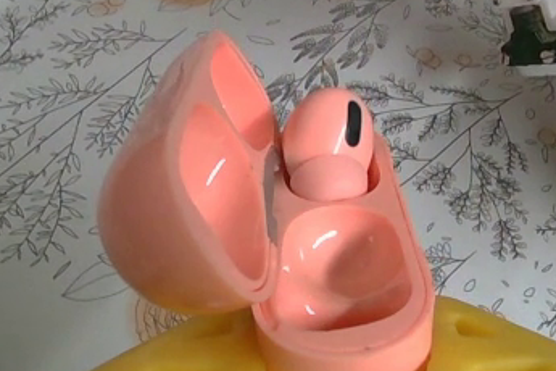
Who's closer to the camera, the earbud or the coral-pink charging case? Answer: coral-pink charging case
